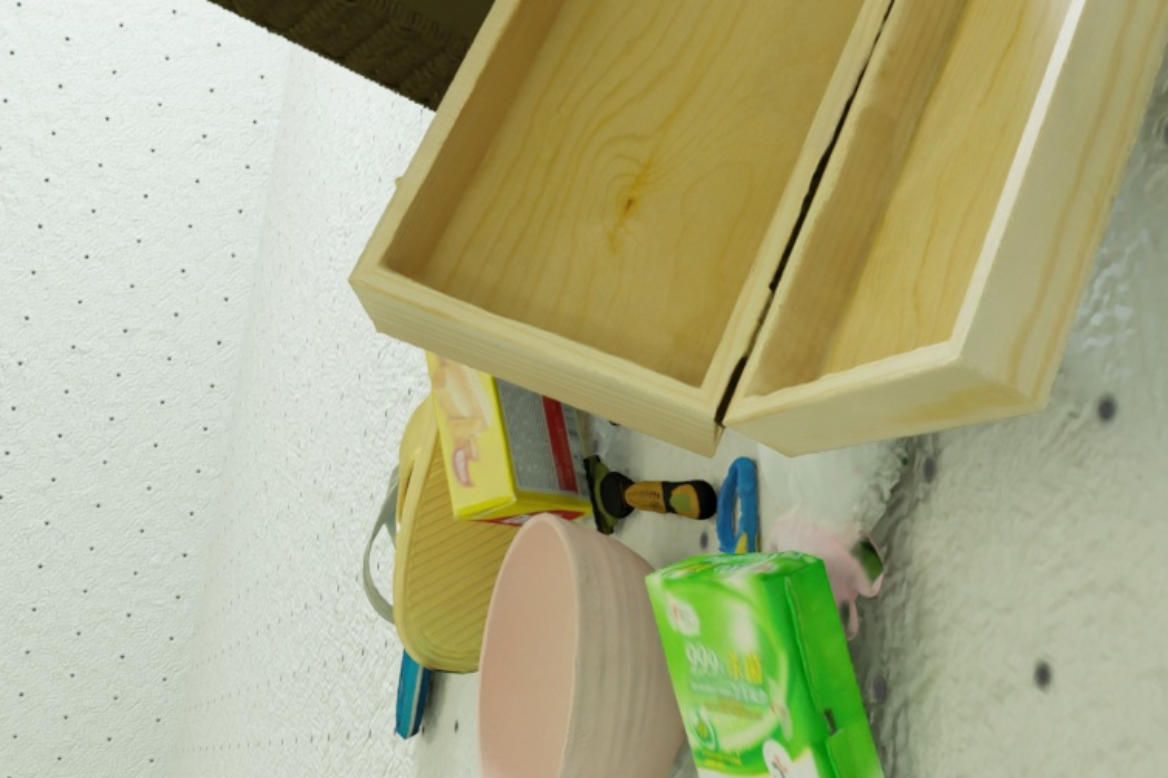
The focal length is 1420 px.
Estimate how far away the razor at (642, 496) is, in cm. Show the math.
Edge pixels: (592, 510), (717, 491)
Actual span parallel to the image plane ≈ 6.3 cm
Span in the image = √((717 − 592)² + (510 − 491)²) = 126 px
Distance = focal length × actual span / span in the image = 1420 × 6.3 / 126 = 71.0 cm
